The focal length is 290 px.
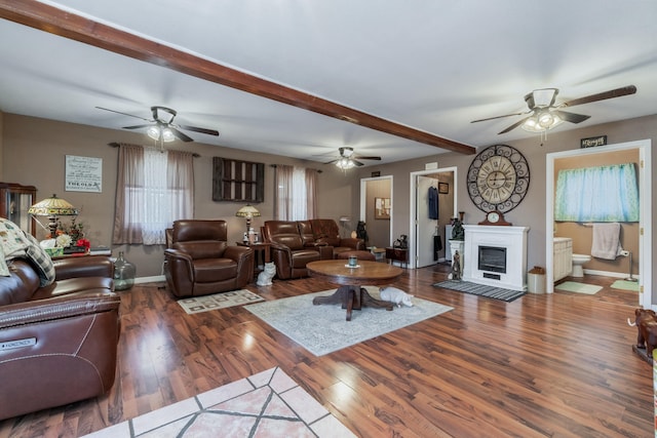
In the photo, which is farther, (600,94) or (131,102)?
(131,102)

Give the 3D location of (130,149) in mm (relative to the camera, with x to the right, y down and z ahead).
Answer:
(-3110, -1099, 4527)

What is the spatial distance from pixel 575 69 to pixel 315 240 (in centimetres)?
452

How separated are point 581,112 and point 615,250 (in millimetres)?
3384

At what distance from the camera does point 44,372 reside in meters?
1.54

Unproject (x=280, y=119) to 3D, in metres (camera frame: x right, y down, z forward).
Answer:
(-0.64, -1.34, 3.88)

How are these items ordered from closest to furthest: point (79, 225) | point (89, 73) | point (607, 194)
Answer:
point (89, 73)
point (79, 225)
point (607, 194)

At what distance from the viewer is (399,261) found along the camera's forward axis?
6.41 meters

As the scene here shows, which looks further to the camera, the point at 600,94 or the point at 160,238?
the point at 160,238

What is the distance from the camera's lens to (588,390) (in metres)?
1.90

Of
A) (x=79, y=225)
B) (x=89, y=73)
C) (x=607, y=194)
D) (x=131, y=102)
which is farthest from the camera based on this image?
(x=607, y=194)

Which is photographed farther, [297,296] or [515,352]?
[297,296]

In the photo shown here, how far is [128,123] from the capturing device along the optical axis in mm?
4160

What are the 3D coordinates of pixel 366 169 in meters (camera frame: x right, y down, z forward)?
(0.99, -1.26, 7.38)

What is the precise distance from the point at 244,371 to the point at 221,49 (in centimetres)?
244

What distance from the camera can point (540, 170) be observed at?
4508 mm

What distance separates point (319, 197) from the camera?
6.85 metres

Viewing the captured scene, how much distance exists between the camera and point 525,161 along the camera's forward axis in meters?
4.67

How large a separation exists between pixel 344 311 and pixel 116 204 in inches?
152

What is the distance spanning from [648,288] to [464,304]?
7.26 feet

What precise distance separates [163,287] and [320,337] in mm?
3032

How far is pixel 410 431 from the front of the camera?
60.1 inches

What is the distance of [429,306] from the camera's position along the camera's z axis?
361cm
